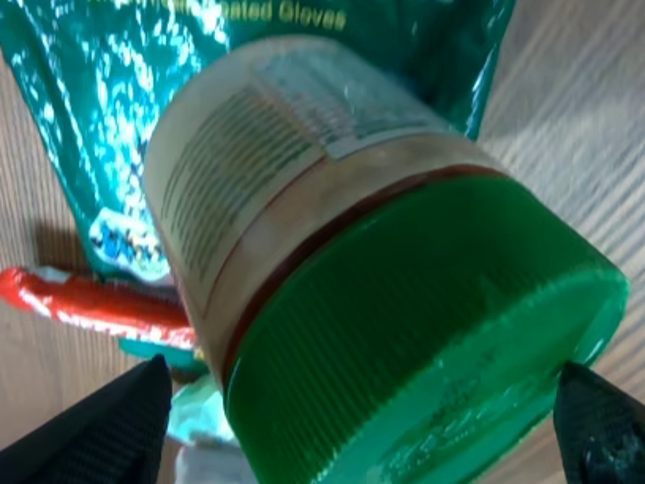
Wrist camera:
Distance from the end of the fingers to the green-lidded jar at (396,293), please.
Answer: The gap is 3.4 cm.
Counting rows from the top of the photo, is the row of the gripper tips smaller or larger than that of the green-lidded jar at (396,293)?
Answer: The row number is larger for the gripper tips.
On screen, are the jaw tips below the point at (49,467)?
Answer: No.
